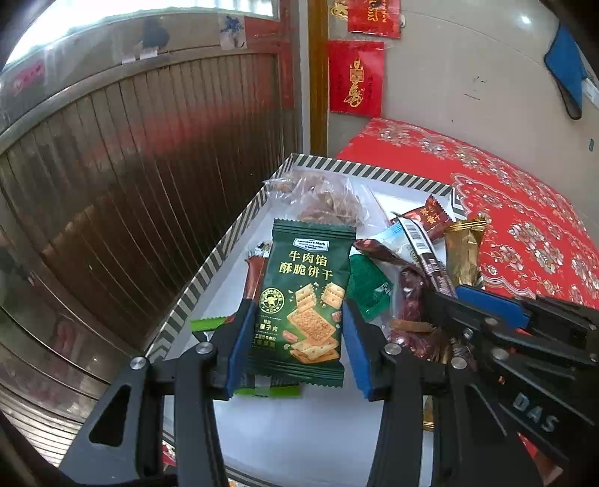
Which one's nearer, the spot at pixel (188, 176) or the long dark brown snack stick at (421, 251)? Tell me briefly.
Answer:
Should be the long dark brown snack stick at (421, 251).
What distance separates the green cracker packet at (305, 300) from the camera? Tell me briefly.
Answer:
4.7 in.
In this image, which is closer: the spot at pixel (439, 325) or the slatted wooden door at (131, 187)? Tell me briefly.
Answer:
Pretty sure it's the spot at pixel (439, 325).
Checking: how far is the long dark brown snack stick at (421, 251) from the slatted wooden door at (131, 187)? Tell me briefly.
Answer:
I'd say 13.9 in.
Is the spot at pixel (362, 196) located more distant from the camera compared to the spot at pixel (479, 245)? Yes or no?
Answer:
Yes
